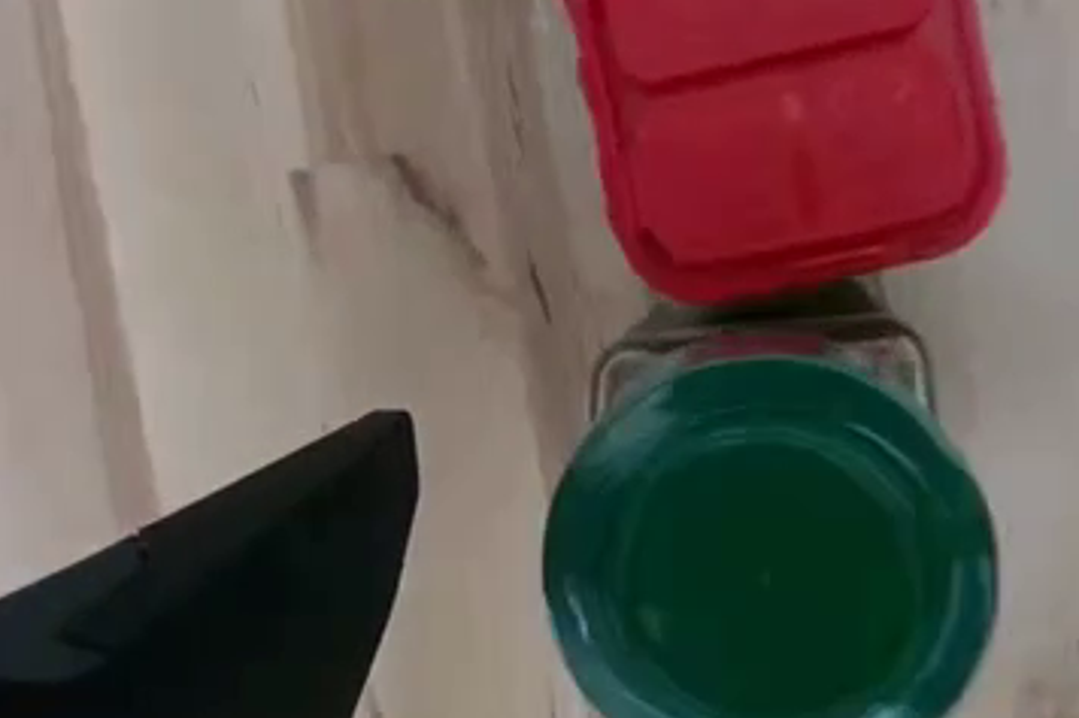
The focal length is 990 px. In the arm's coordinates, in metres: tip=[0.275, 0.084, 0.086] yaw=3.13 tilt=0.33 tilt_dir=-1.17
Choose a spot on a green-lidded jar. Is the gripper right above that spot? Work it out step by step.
Green-lidded jar: pixel (771, 568)
Going straight down, the gripper lands at: (770, 465)
Error right in the image: about 0.001 m
Error up in the image: about -0.006 m
Image right, in the arm's axes = (cos(yaw), sin(yaw)) = (cos(3.13), sin(3.13)) = (-1.000, 0.012)
Image up, in the arm's axes = (-sin(yaw), cos(yaw)) = (-0.012, -1.000)
Move = error right * image right + error up * image up = 0.001 * (-1.000, 0.012) + (-0.006) * (-0.012, -1.000) = (-0.001, 0.006) m
Goal = tip + move = (0.275, 0.084) + (-0.001, 0.006) = (0.274, 0.090) m
Length of the move = sqrt((-0.001)^2 + 0.006^2) = 0.006 m
Lined up (within 0.02 m)? 0.006 < 0.02, so yes
